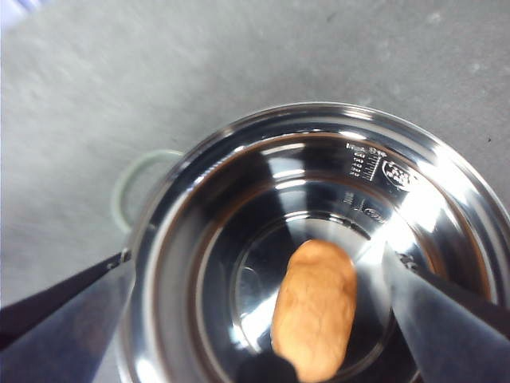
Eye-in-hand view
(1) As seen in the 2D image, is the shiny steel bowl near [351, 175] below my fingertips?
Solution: No
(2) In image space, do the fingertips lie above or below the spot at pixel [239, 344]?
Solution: Above
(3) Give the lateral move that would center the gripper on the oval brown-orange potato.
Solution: Right: 3.6 cm
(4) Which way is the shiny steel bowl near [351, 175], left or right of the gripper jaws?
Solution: Right
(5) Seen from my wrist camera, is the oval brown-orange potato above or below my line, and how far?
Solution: Down: 8.0 cm
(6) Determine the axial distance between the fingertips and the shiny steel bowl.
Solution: Approx. 15.2 cm
